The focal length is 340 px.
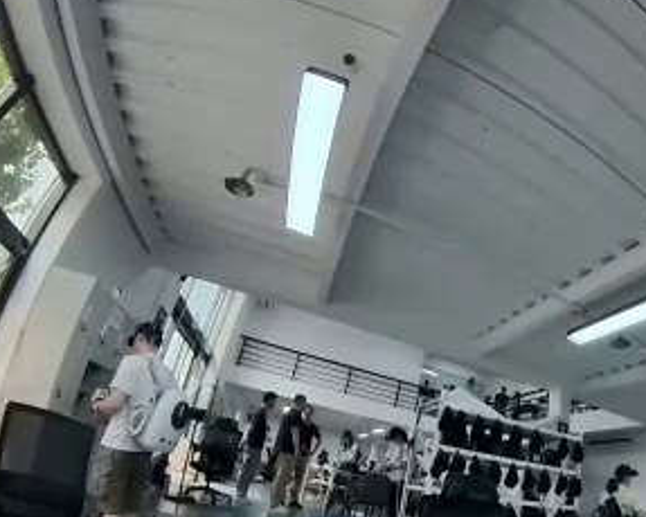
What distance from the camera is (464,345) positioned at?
386.5cm

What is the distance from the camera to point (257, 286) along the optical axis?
13.032ft

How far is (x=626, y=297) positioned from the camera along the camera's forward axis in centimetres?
232.5

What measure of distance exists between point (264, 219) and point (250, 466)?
139.12 inches

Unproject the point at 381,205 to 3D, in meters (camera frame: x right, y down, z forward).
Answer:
(0.444, -0.427, 2.798)

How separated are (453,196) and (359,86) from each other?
38.95 inches

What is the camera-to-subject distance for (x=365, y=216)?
2.92 m

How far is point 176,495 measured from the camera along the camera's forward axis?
12.394 feet

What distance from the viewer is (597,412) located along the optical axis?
3825 mm

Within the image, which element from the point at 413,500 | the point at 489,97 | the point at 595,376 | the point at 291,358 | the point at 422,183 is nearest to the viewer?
the point at 489,97

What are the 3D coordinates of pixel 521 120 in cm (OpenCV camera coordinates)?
(102.8, -85.7, 176.6)

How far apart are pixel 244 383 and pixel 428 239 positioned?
155.44 inches

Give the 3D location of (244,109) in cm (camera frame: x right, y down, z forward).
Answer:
(-54.9, -100.5, 246.8)

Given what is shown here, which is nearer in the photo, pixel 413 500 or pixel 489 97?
pixel 489 97

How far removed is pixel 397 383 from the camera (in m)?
5.23

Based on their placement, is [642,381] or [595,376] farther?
[595,376]

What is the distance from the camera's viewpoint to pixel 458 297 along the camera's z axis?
3.40 meters

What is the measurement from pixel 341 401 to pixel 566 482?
3568 millimetres

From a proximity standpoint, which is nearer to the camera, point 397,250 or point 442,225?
point 442,225

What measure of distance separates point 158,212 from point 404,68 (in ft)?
10.02

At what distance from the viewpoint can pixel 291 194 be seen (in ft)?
7.93

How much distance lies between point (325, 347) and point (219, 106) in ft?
13.15

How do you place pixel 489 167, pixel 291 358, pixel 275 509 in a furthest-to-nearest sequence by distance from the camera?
pixel 291 358 → pixel 275 509 → pixel 489 167
